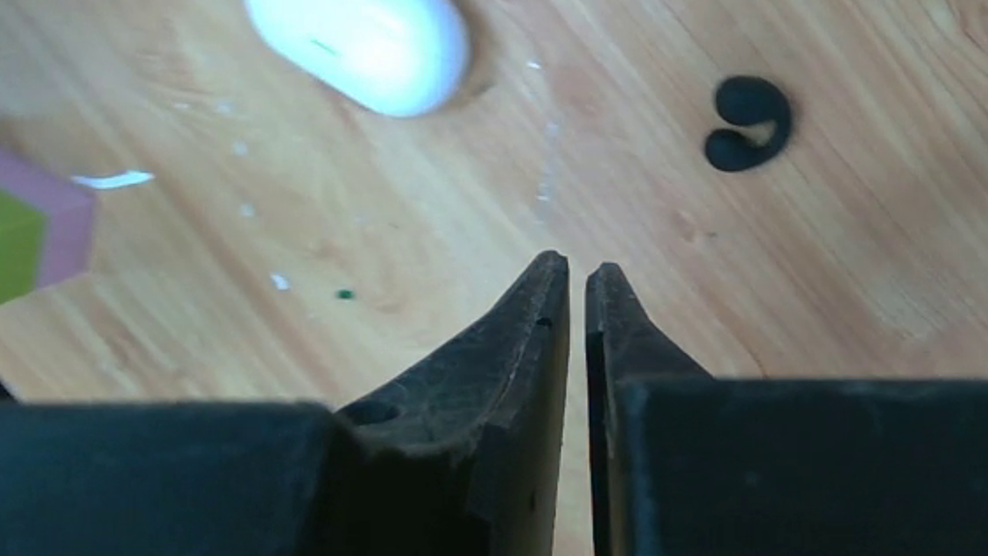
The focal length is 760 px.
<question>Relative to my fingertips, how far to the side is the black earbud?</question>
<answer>right by 4.4 centimetres</answer>
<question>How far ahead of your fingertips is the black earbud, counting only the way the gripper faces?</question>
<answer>6.1 centimetres</answer>
